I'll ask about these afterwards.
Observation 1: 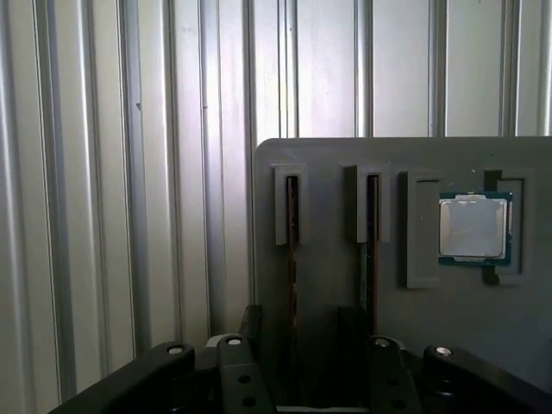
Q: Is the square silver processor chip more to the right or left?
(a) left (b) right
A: b
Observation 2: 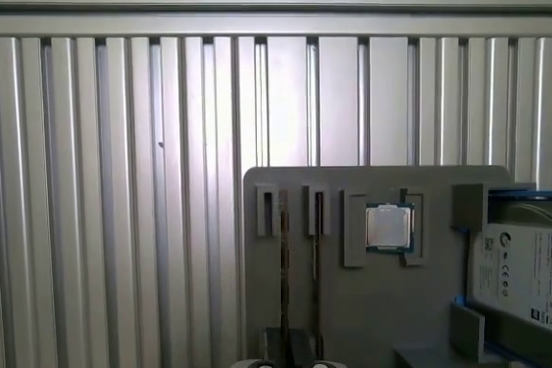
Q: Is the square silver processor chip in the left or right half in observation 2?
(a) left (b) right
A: b
